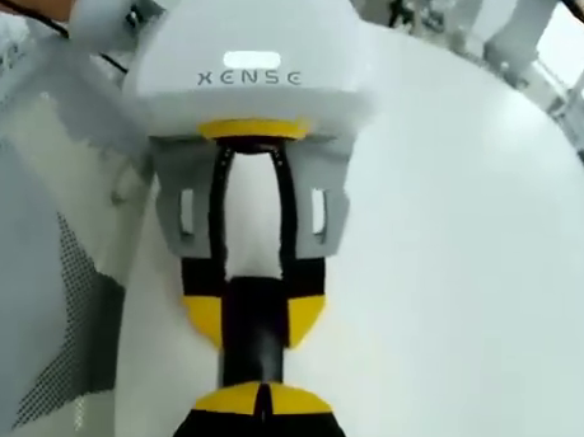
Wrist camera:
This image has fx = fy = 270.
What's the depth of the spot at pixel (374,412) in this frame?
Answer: Around 6.4 inches
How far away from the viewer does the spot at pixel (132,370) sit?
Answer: Around 5.9 inches
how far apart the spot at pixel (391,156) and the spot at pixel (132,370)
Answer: Around 12.6 inches
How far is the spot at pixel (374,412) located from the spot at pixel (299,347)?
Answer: Around 3.3 inches
